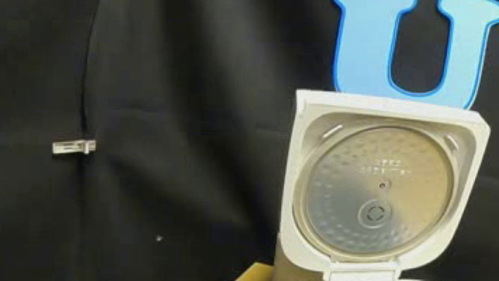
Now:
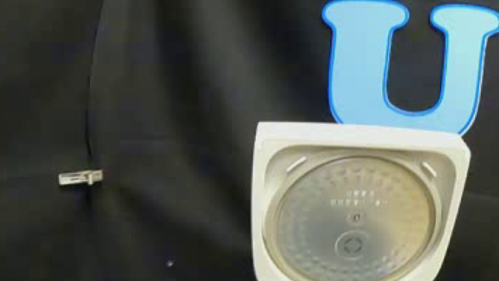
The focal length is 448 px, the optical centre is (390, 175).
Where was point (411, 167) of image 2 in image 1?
[436, 139]
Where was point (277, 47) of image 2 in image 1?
[284, 24]
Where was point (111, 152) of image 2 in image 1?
[106, 122]
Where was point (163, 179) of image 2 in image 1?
[159, 151]
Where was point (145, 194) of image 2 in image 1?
[138, 166]
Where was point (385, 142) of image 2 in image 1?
[416, 114]
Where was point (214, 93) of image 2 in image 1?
[217, 67]
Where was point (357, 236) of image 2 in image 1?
[380, 205]
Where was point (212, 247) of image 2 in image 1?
[203, 222]
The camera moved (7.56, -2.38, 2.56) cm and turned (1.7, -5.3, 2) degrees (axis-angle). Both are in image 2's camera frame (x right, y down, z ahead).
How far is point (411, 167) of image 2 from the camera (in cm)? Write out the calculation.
Same point in image 1: (436, 139)
Lens distortion: too large to triangulate
Depth ≈ 46.9 cm
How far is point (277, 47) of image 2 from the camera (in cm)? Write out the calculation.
Same point in image 1: (284, 24)
Lens distortion: too large to triangulate
Depth ≈ 78.6 cm
